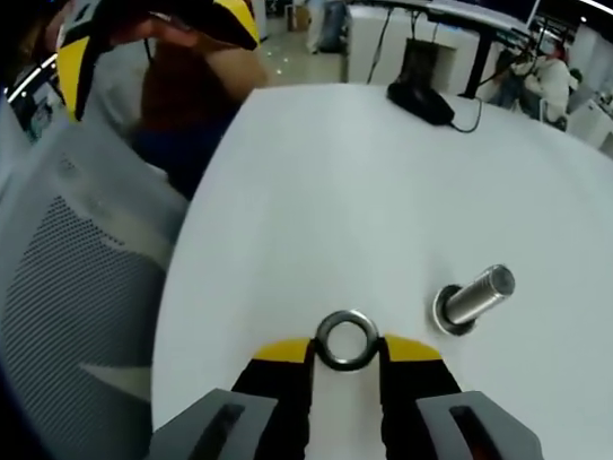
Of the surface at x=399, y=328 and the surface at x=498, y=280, the surface at x=399, y=328 is lower.
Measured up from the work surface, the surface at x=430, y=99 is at 2.6 cm.
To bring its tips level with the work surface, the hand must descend 2.2 cm.
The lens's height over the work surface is 16.0 cm.
